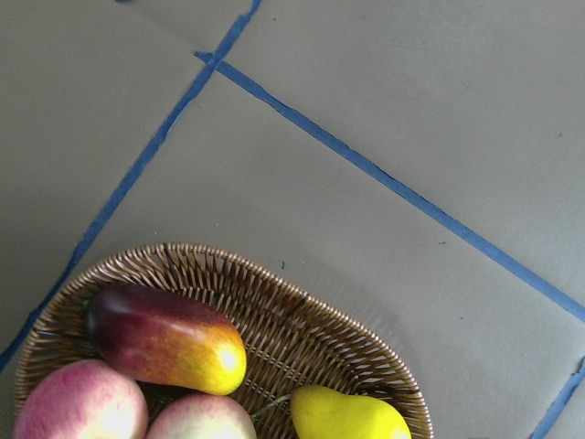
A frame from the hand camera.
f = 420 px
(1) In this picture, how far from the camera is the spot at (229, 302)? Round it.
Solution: approximately 33 cm
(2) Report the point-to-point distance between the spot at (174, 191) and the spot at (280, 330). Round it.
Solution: approximately 14 cm
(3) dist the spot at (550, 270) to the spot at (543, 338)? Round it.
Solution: approximately 6 cm
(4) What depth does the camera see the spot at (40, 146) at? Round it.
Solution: approximately 35 cm
